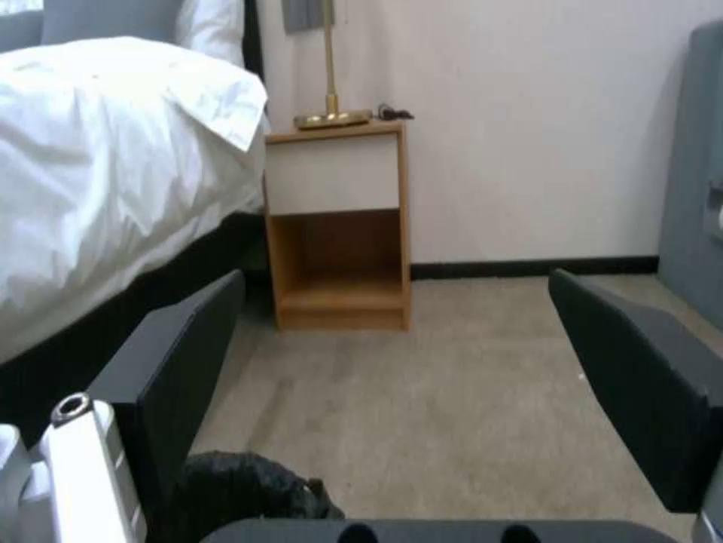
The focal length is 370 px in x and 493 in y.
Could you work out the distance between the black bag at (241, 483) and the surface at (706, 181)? 1.26 m
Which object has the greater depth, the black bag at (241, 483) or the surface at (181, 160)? The surface at (181, 160)
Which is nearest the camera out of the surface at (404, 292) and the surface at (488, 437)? The surface at (488, 437)
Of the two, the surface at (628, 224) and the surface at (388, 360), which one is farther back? The surface at (628, 224)
